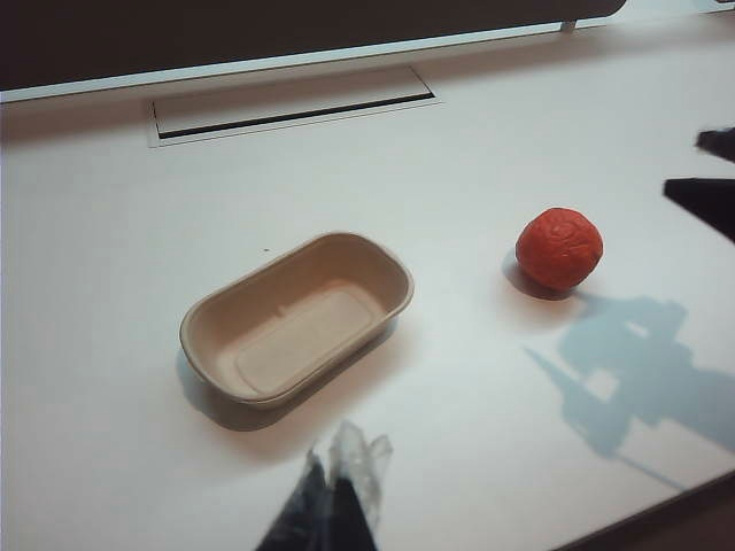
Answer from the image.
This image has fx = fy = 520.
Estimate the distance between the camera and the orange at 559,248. approximately 46.1 cm
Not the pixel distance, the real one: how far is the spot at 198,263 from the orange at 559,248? approximately 34.2 cm
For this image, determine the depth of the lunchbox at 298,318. approximately 47.1 cm
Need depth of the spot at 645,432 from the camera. approximately 41.2 cm
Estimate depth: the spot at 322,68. approximately 79.0 cm
